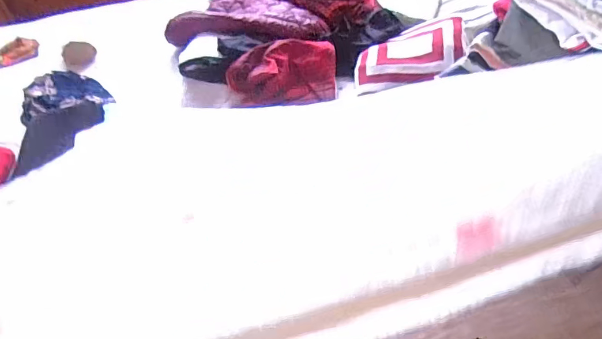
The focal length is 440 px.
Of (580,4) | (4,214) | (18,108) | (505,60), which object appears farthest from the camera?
(18,108)

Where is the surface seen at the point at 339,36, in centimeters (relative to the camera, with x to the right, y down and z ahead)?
(9.1, -31.8, 103.9)

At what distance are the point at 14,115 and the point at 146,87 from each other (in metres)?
0.315

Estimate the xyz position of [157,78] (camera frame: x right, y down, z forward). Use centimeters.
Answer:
(-39.0, -24.8, 118.3)

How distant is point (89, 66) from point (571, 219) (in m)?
1.291

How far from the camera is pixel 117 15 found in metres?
1.463

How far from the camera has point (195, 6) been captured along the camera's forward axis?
60.11 inches

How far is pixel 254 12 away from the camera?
109.5cm

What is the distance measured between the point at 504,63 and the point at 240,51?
574mm

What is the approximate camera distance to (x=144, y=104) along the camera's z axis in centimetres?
101.2

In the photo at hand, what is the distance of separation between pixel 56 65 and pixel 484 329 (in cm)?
123.8

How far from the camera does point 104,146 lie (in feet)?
2.002

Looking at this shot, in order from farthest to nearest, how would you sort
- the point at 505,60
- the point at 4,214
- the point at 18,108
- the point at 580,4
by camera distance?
the point at 18,108, the point at 505,60, the point at 580,4, the point at 4,214

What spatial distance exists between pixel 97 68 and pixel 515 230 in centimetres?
126.1

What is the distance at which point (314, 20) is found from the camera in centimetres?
108.7

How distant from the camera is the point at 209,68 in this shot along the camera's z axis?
3.162 ft

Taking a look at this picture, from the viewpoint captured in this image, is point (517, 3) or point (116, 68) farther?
point (116, 68)

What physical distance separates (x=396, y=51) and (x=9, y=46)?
44.48 inches

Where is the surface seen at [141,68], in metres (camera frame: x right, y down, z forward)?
(-0.449, -0.283, 1.227)

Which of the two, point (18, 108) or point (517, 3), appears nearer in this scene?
point (517, 3)

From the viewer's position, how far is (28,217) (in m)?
0.406

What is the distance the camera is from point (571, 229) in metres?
0.171

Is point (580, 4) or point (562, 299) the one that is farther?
point (562, 299)
